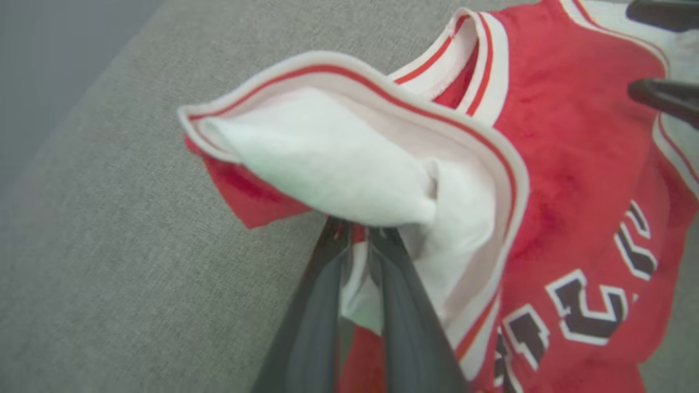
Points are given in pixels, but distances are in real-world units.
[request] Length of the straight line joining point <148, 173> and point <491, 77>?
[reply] ~19.2 cm
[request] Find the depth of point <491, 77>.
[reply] 13.3 cm, roughly.
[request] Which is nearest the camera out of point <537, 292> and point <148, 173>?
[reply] Point <537, 292>, by the look of it.
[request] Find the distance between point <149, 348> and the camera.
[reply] About 12.5 cm from the camera.
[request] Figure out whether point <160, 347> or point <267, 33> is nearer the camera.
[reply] Point <160, 347>.
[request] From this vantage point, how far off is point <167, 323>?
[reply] 12.8 cm.
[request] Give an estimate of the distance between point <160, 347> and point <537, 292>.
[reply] They're about 16.6 cm apart.
